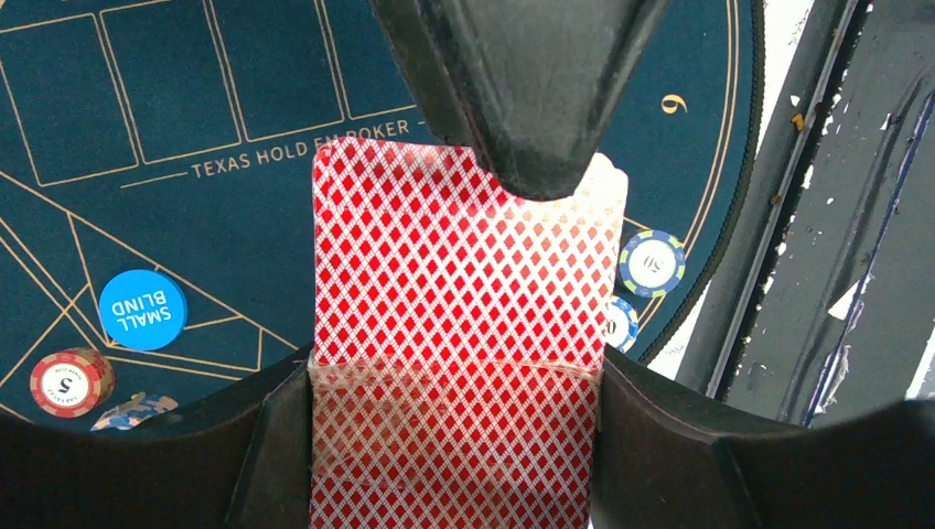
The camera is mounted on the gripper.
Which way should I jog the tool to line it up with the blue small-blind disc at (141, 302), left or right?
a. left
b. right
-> a
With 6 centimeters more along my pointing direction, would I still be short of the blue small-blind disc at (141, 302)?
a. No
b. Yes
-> b
